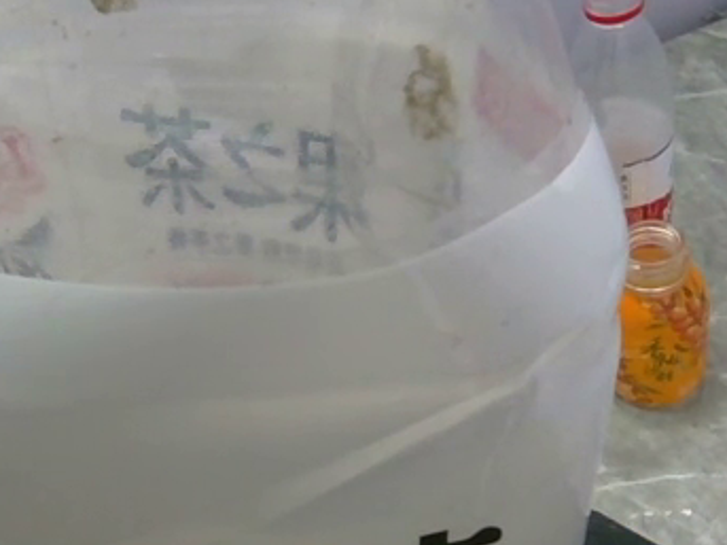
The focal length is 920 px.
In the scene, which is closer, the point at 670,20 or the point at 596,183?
the point at 596,183

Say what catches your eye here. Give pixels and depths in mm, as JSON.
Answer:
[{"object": "red-ringed bottle", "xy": [624, 81], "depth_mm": 527}, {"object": "squat orange bottle", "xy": [660, 319], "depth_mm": 525}]

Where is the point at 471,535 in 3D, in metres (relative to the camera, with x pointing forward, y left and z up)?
(0.071, -0.008, -0.020)

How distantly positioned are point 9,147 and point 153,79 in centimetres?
1.1

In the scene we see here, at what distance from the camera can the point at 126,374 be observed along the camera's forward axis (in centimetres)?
6.0

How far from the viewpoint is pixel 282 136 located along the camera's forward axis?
6.3 cm

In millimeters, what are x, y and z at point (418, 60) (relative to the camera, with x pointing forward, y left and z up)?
(66, -4, 15)

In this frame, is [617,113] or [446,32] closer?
[446,32]

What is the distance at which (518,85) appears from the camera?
0.231 feet

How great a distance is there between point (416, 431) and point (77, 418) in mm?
24

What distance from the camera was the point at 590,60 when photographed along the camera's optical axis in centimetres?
52.9

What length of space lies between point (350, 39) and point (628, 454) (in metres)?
0.536

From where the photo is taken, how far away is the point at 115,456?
6.3cm

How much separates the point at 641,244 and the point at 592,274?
47.7 cm

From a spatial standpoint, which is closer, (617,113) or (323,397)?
(323,397)

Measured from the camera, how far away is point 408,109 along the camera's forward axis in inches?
2.55

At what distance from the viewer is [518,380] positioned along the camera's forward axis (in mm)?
68

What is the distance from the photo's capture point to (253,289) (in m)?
0.061
